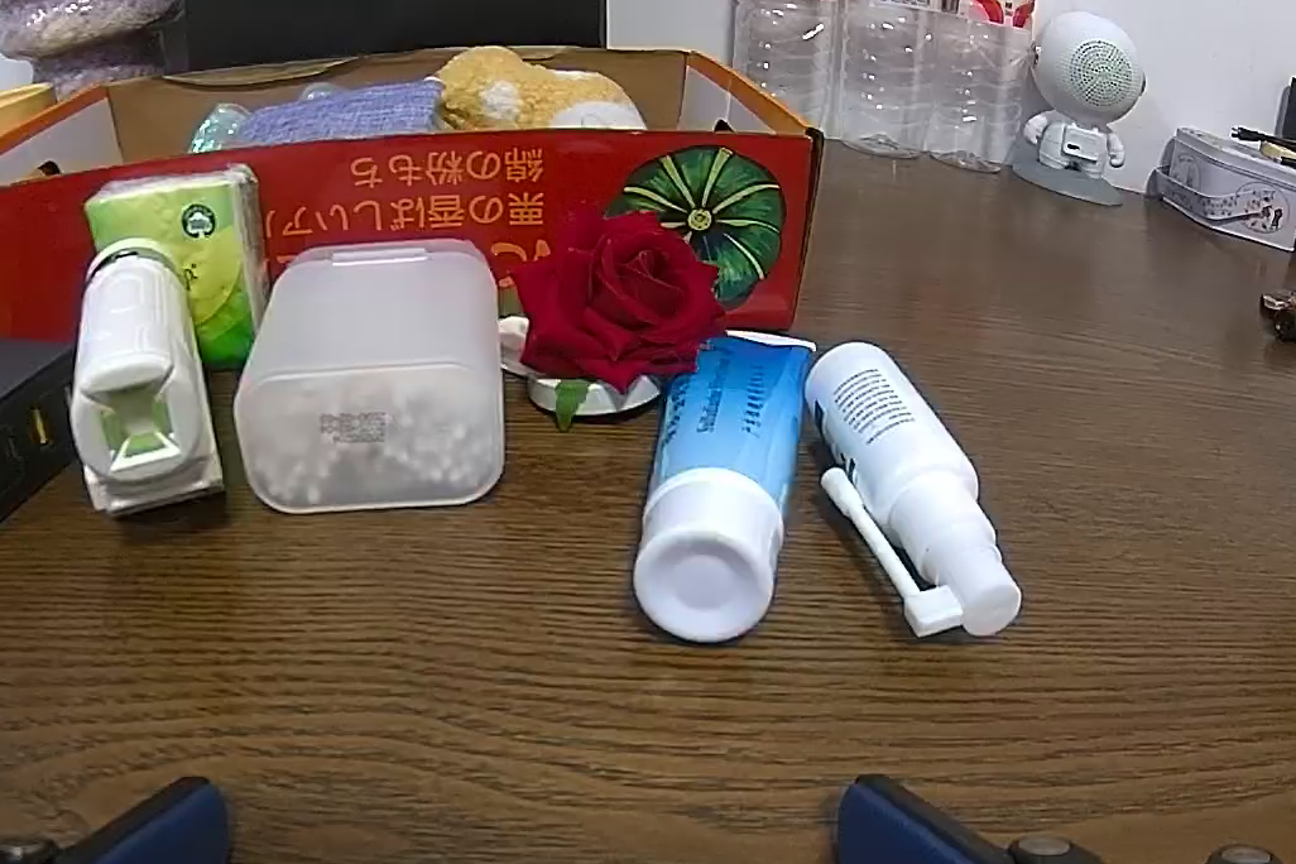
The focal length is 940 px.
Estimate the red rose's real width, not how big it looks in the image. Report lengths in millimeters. A gripper closing on the red rose needs an opening of about 52 millimetres.
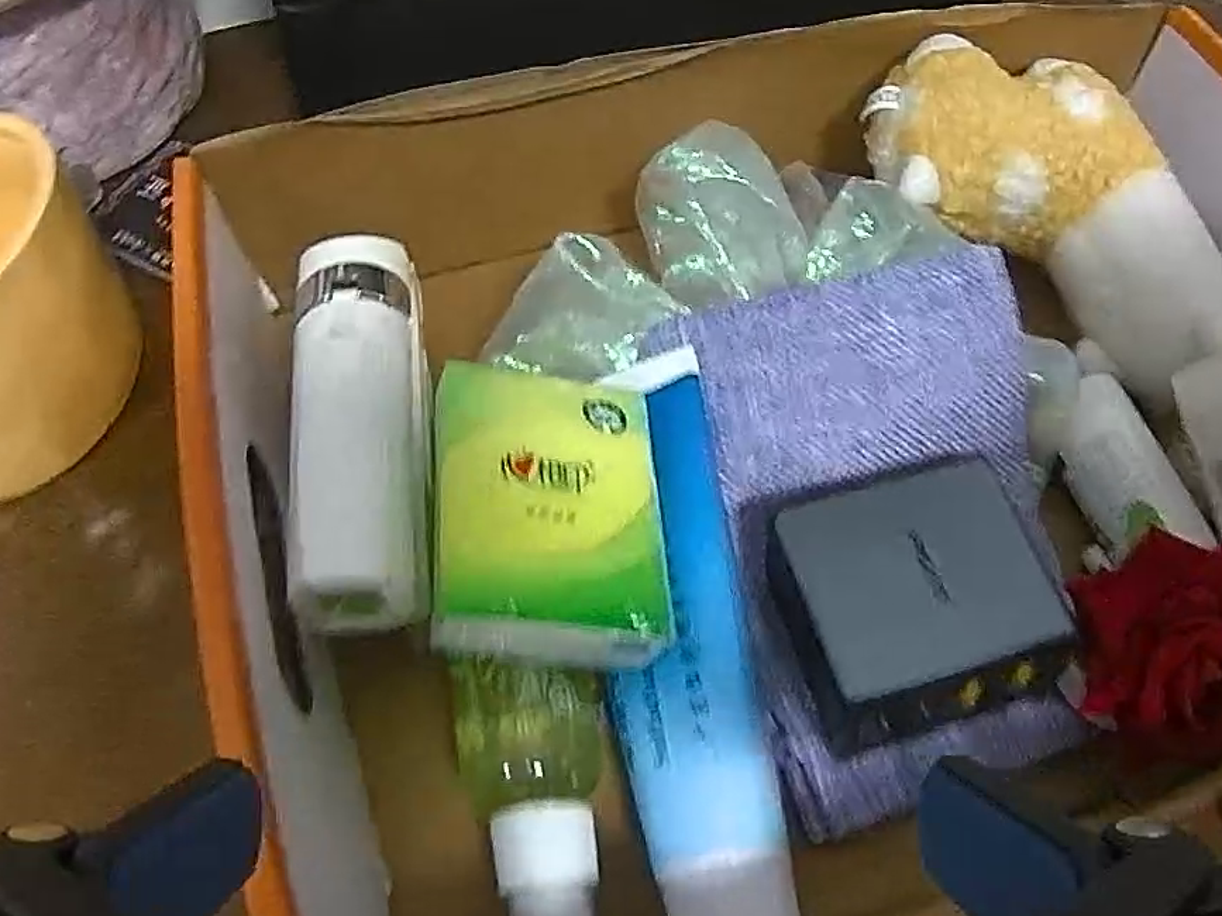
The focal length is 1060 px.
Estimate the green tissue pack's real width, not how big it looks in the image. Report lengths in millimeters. A gripper closing on the green tissue pack needs an opening of about 48 millimetres.
